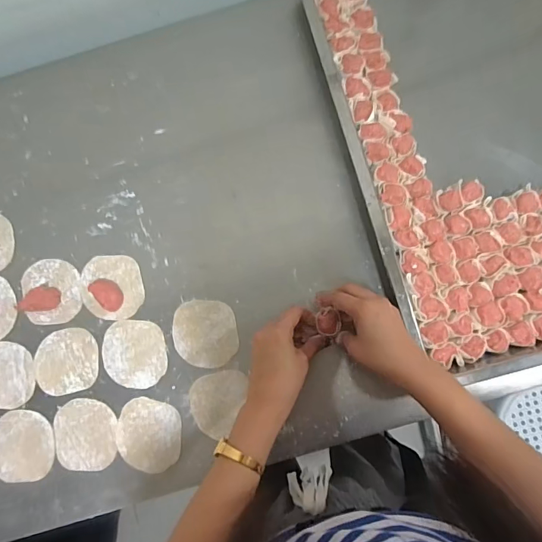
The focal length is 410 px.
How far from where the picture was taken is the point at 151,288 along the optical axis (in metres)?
0.535

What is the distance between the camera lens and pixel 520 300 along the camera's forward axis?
0.468m

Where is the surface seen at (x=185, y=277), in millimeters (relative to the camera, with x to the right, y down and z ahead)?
(-110, 9, 535)

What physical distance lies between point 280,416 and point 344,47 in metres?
0.465

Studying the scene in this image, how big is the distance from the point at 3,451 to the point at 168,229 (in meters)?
0.349

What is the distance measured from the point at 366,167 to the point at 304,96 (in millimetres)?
159

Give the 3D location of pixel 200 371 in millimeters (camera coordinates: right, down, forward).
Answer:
(-88, 127, 510)

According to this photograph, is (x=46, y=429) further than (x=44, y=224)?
No

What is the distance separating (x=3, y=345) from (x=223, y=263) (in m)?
0.305

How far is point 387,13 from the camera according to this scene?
924mm

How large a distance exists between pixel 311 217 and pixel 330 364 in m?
0.189

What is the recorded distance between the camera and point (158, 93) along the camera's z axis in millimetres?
580

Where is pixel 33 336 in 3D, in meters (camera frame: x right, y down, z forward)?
(-0.309, 0.086, 0.534)

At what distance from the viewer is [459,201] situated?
1.632 ft

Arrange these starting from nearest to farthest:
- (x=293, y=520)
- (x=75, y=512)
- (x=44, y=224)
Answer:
(x=293, y=520) < (x=75, y=512) < (x=44, y=224)

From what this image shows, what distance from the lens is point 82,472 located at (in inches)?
19.42

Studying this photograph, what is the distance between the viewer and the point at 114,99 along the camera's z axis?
1.937 feet

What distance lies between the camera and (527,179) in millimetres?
534

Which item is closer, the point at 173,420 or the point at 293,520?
the point at 293,520

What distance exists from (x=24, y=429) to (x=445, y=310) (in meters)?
0.537

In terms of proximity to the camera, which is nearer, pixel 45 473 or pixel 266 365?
pixel 266 365

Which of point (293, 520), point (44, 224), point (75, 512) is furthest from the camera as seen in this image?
point (44, 224)

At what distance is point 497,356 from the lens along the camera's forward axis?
468 mm
